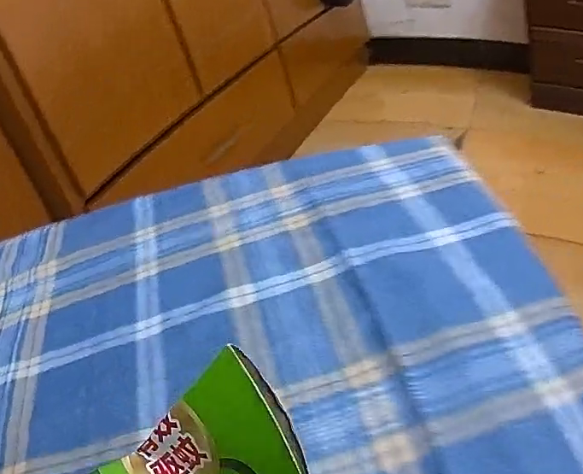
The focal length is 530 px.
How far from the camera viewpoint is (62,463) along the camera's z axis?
0.607 ft

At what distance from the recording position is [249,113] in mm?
1306

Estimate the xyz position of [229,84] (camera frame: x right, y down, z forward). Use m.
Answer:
(-0.133, -0.366, 1.214)

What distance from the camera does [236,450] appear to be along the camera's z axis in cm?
11.3

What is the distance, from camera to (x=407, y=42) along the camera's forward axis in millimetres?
2014

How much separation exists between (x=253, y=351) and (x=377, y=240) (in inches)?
3.46

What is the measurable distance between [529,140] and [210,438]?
5.141 feet

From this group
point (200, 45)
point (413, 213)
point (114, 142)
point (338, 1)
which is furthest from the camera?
point (338, 1)

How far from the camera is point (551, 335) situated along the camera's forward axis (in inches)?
7.73

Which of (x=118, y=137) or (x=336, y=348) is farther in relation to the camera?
(x=118, y=137)

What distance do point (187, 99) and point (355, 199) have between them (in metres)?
0.86

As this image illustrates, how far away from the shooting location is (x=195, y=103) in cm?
110.7

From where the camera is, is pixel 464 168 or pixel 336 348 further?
pixel 464 168

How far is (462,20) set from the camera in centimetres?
187.6

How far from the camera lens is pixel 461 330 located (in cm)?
20.6

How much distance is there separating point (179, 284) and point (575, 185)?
50.23 inches

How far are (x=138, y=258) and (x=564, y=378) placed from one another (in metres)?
0.23

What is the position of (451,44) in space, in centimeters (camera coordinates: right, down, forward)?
(64.0, -78.4, 194.1)

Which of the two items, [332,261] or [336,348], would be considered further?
[332,261]

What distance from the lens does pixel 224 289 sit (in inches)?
10.02

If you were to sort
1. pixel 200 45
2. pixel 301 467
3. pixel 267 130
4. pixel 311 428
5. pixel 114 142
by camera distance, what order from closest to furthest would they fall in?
pixel 301 467
pixel 311 428
pixel 114 142
pixel 200 45
pixel 267 130

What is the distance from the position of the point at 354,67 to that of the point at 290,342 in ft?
6.21

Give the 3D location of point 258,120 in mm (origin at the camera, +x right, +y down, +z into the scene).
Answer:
(-77, -302, 1347)
